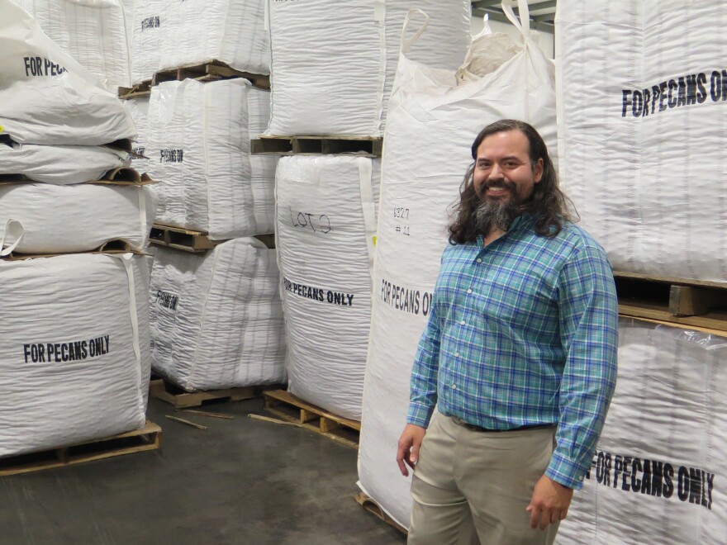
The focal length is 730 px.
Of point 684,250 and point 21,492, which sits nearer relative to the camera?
point 684,250

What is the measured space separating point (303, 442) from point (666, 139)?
315 cm

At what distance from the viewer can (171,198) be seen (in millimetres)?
5688

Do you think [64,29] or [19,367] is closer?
[19,367]

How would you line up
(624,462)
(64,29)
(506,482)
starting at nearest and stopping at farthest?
(506,482) < (624,462) < (64,29)

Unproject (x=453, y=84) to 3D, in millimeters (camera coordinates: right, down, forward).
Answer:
(428, -898, 3500)

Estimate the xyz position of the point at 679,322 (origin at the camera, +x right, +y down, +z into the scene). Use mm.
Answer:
(992, 157, 2299)

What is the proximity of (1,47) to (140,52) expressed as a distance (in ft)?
7.58

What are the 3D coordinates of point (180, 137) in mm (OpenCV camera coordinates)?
(-1374, -1014, 5500)

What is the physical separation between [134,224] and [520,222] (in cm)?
308

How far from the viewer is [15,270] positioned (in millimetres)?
4004

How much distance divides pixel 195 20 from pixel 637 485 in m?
4.49

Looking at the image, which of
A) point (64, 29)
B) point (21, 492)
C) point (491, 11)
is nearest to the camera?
point (21, 492)

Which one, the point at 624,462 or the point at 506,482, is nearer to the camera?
the point at 506,482

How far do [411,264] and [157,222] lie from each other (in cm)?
330

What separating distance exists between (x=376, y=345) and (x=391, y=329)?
0.21 m

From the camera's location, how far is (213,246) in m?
5.39

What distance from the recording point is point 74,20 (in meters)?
5.27

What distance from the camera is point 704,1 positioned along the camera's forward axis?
212 centimetres

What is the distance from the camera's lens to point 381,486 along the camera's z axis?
11.5 feet

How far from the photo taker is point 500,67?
289 centimetres

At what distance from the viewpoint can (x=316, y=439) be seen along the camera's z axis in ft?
15.6

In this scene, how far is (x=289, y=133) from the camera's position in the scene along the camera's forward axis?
4773mm
